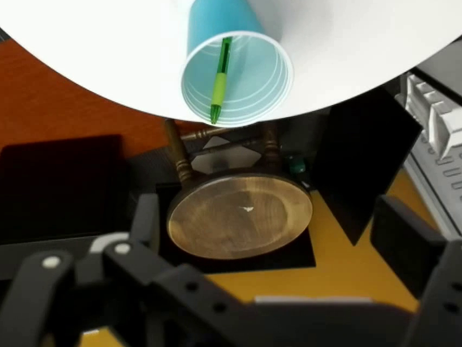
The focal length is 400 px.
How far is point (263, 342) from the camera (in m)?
0.07
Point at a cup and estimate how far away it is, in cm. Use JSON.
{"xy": [219, 12], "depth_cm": 33.2}
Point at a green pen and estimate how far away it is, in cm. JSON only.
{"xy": [220, 79], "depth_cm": 36.0}
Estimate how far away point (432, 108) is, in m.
1.21
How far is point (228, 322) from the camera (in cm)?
7.9
